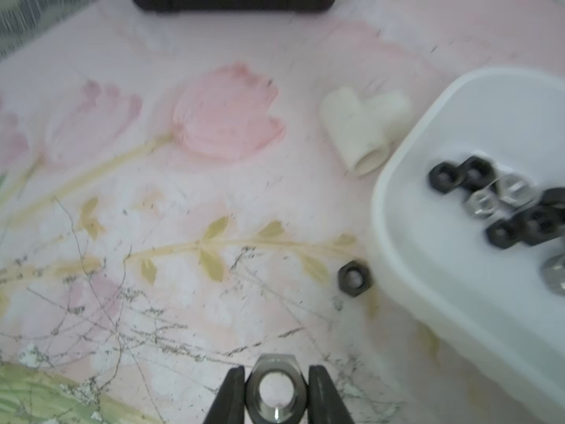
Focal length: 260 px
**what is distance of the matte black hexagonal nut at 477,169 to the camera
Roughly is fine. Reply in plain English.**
By my estimate, the matte black hexagonal nut at 477,169 is 21 cm from the camera.

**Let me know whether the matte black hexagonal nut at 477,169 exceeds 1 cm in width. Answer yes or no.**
Yes

